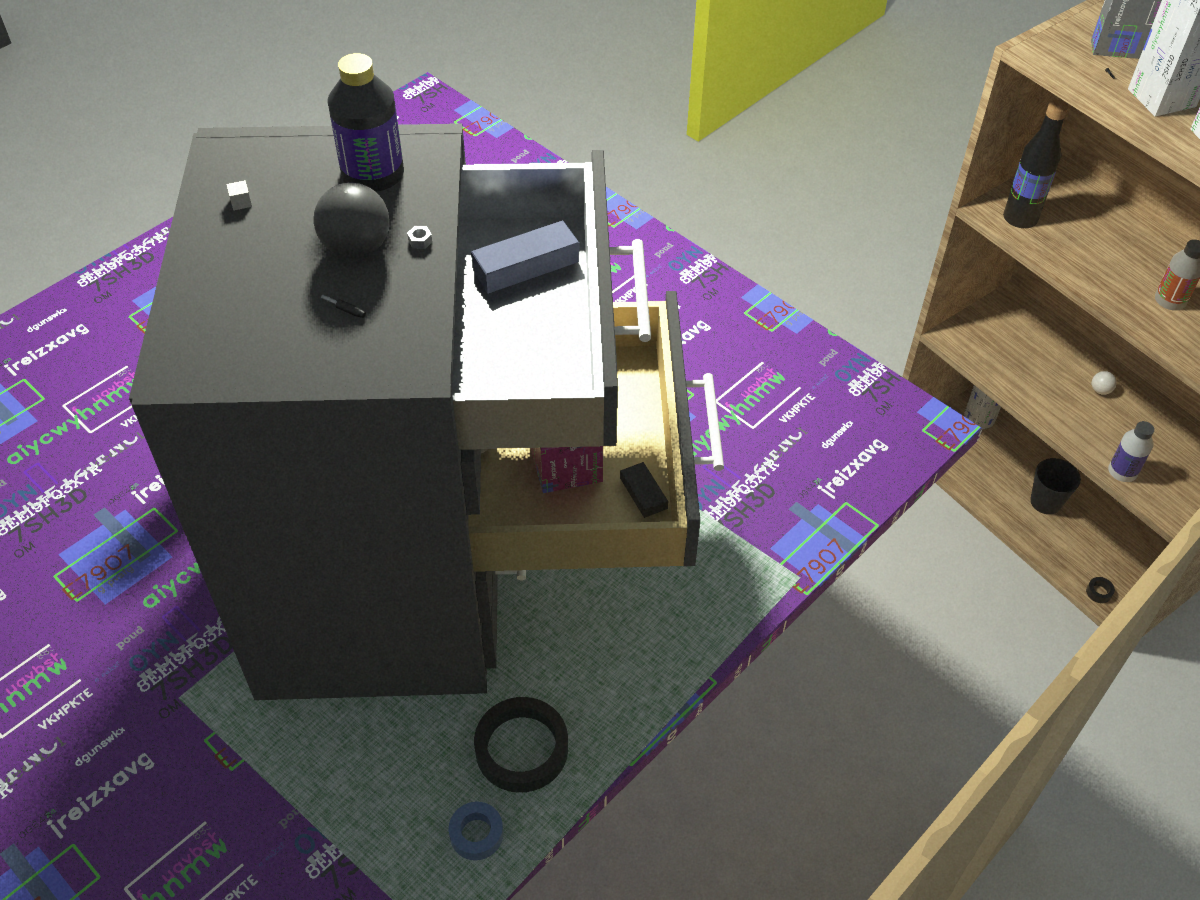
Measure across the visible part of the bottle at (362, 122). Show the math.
Physical size ≈ 5.9 cm
Edge pixels: (332, 128), (396, 117)
Size in the image = √((396 - 332)² + (128 - 117)²) = 65 px
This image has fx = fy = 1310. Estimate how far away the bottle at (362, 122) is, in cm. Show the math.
Depth = focal length × physical size / size in the image = 1310 × 5.9 / 65 = 118.9 cm
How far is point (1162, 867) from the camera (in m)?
2.21
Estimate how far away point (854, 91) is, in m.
3.54
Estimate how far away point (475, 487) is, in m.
1.23
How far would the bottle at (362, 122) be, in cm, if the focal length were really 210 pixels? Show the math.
Depth = focal length × physical size / size in the image = 210 × 5.9 / 65 = 19.1 cm
